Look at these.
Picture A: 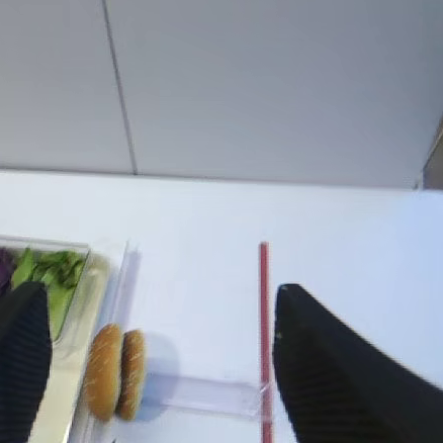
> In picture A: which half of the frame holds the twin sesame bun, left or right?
Left
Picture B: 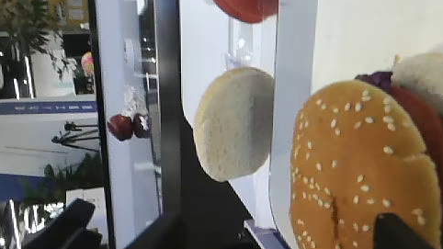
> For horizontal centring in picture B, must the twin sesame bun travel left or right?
Left
